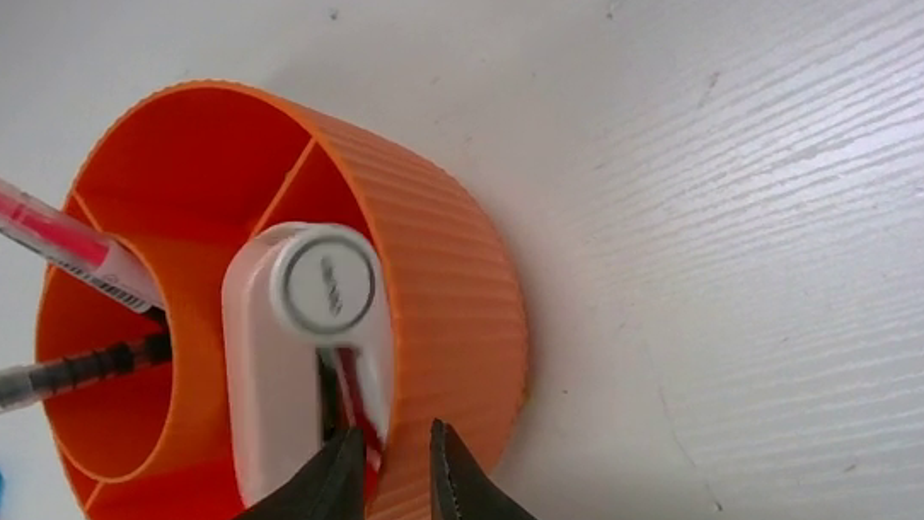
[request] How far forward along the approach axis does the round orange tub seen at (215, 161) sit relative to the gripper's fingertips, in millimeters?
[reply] ~116 mm.
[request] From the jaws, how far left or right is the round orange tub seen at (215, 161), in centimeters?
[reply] Left: 6.4 cm.
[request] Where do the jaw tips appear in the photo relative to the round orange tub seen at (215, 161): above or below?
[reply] Below.
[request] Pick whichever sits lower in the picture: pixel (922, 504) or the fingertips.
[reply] Pixel (922, 504).
